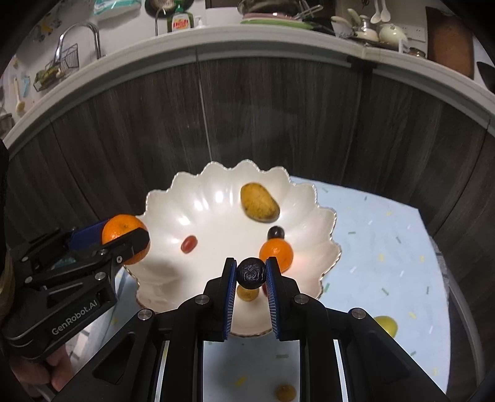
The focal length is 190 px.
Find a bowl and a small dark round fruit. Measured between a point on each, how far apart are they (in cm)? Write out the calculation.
Bowl: at (201, 205), depth ≈ 32.9 cm
Small dark round fruit: at (251, 270), depth ≈ 11.3 cm
Difference in the image plane ≈ 9.8 cm
Depth difference = 32.9 - 11.3 = 21.6 cm
Straight-line distance = √(difference in the image plane² + depth difference²) = √(9.8² + 21.6²) = 23.7 cm
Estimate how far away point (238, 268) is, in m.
0.116
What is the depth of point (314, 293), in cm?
16.9
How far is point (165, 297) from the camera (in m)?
0.198
